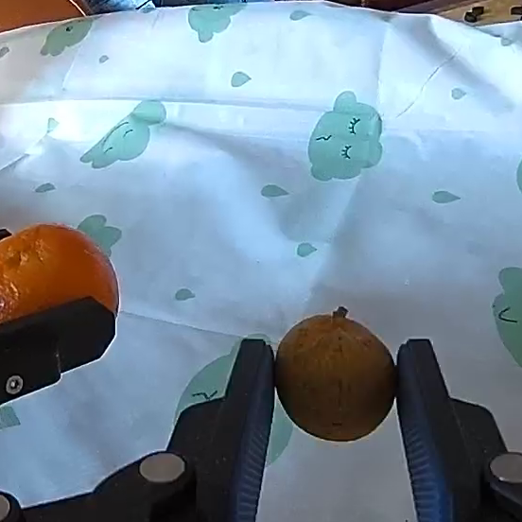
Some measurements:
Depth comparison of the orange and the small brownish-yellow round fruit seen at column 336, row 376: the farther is the orange.
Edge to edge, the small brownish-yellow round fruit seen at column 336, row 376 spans 26mm.
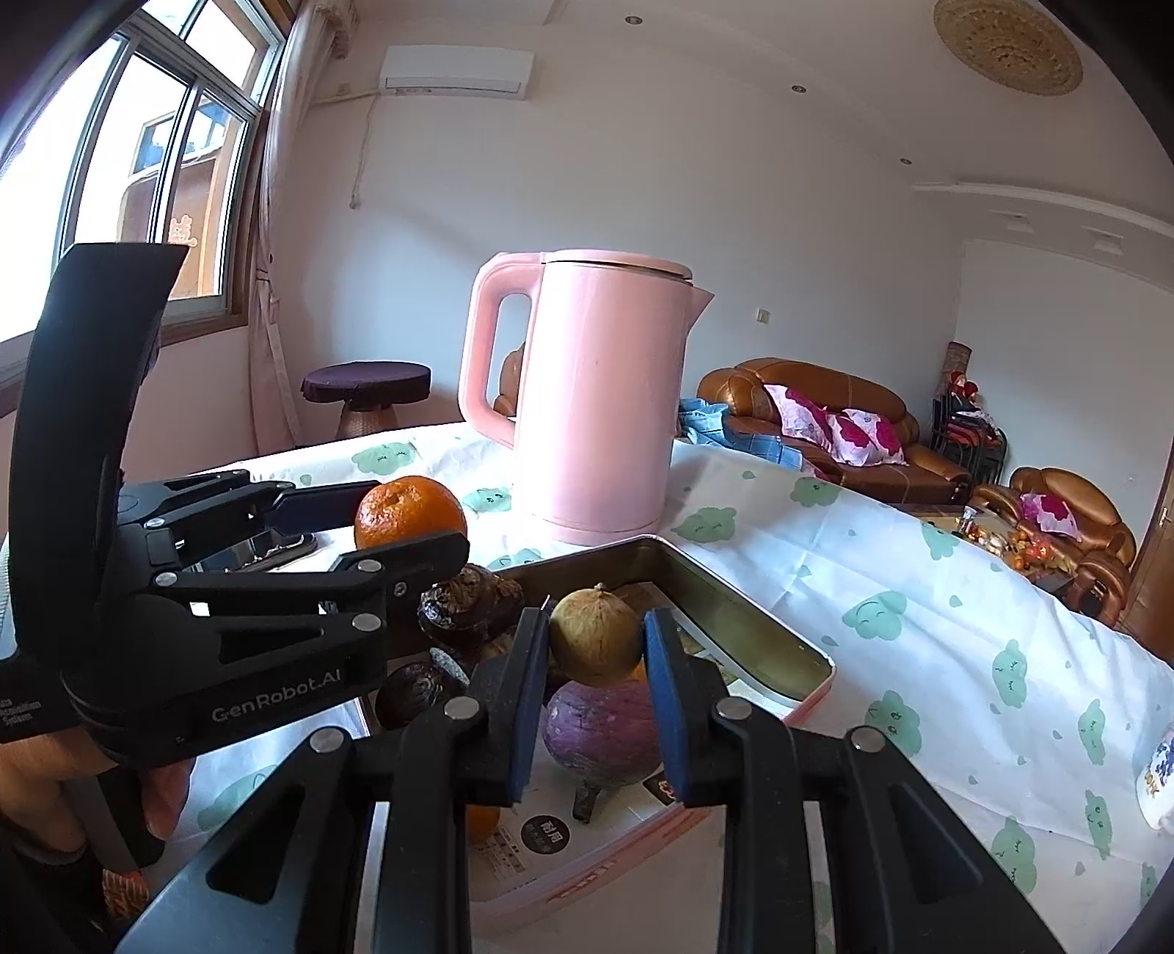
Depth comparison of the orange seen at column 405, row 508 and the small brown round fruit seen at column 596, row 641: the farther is the orange.
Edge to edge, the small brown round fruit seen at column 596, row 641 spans 27mm.
